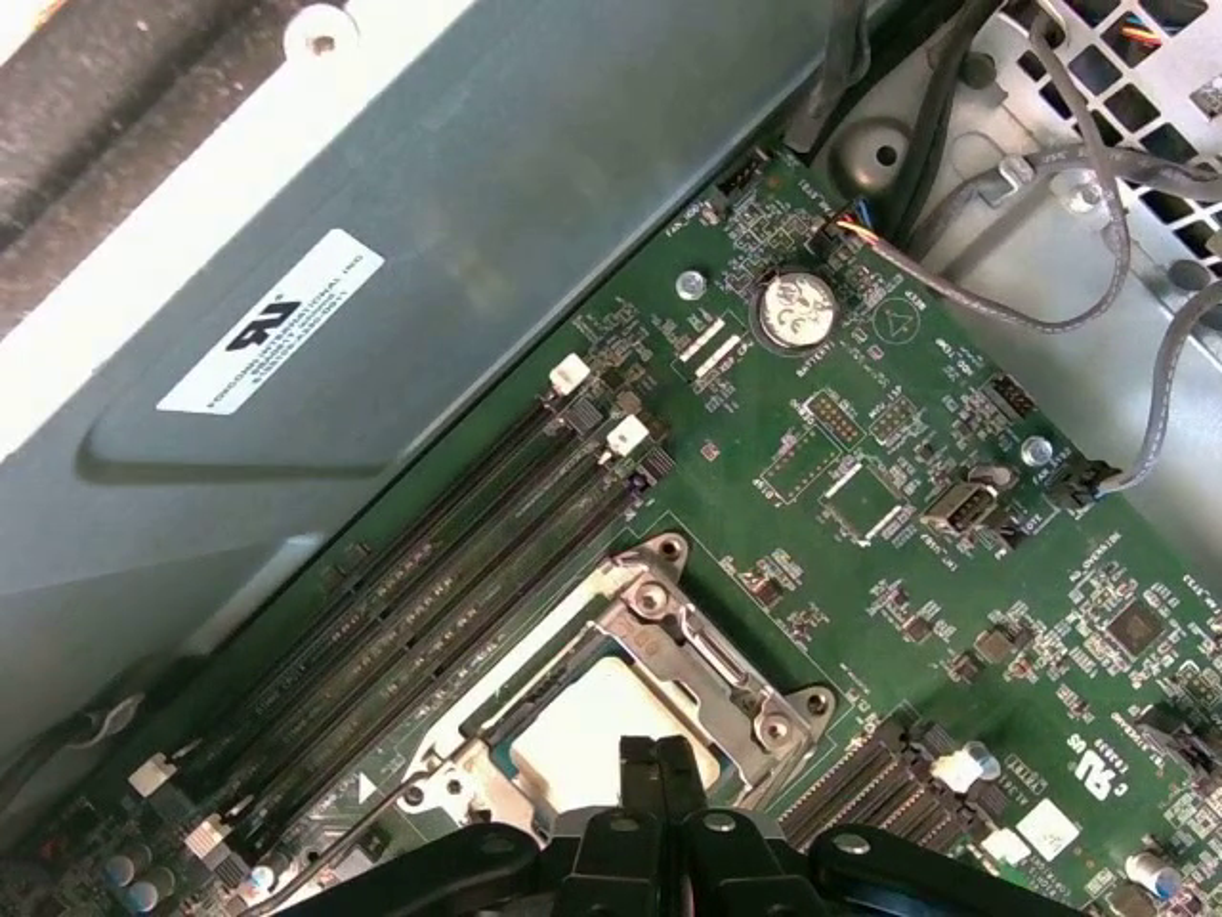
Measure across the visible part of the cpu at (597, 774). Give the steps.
Real span ≈ 3.9 cm
Endpoints: (557, 813), (668, 708)
Apparent span = √((668 - 557)² + (813 - 708)²) = 153 px
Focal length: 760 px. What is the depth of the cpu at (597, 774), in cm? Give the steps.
Distance from the camera = focal length · real span / apparent span = 760 · 3.9 / 153 = 19.4 cm
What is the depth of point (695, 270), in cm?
20.0
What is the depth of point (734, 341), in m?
0.199
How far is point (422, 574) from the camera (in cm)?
19.7
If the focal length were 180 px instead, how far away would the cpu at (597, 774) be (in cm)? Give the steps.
Distance from the camera = focal length · real span / apparent span = 180 · 3.9 / 153 = 4.6 cm
